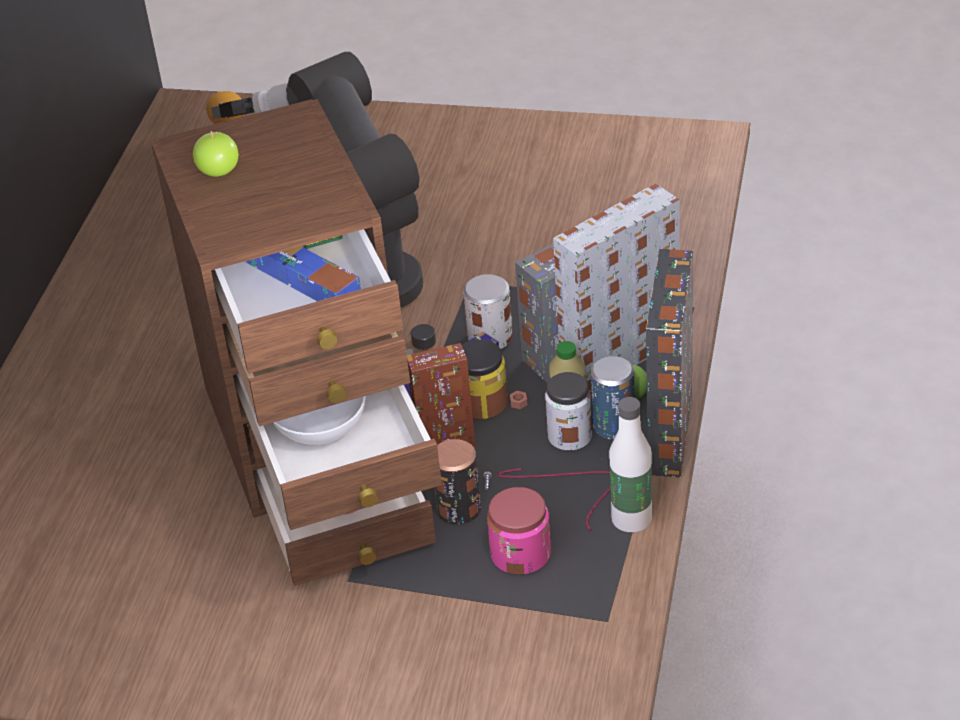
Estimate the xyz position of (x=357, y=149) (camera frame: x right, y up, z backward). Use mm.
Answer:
(-198, 341, -3110)

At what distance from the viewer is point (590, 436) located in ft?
9.769

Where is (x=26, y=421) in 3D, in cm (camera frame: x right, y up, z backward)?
(-73.5, -10.0, -311.3)

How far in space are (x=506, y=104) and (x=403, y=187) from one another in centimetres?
203.0

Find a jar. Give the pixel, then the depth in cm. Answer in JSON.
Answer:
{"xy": [519, 530], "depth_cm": 272.8}

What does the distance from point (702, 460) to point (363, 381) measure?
1.564 metres

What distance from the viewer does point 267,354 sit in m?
2.550

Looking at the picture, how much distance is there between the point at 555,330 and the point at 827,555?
1.075 meters

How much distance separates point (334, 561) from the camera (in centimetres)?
278.2

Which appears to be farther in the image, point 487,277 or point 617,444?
point 487,277

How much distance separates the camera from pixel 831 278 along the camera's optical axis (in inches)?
176.01

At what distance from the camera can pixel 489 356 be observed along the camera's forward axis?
299.1cm

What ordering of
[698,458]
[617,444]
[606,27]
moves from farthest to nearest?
[606,27] → [698,458] → [617,444]

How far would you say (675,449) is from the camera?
2.877 m

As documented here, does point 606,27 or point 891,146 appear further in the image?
point 606,27

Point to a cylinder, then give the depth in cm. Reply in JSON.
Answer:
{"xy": [423, 336], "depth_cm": 316.7}

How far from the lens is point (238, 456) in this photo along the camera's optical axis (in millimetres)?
2870

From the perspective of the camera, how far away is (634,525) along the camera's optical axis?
2.829 m

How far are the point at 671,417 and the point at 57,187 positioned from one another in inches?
48.19
